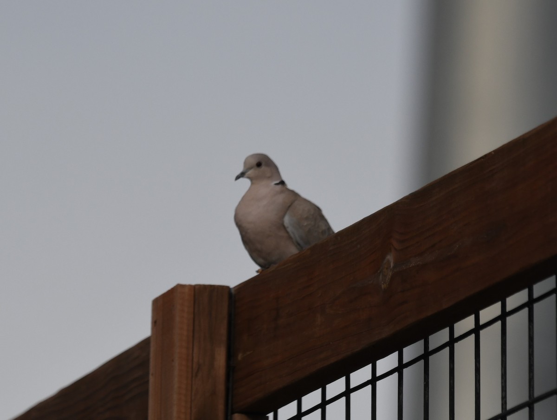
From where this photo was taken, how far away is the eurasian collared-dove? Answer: Roughly 2.16 meters.
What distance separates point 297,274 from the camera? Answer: Roughly 1.47 meters.
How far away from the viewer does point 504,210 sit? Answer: Roughly 1.28 meters.
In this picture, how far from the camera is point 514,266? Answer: Roughly 1.26 meters.
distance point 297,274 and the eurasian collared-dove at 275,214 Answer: Roughly 0.70 meters.
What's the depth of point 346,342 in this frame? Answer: Roughly 1.40 meters.
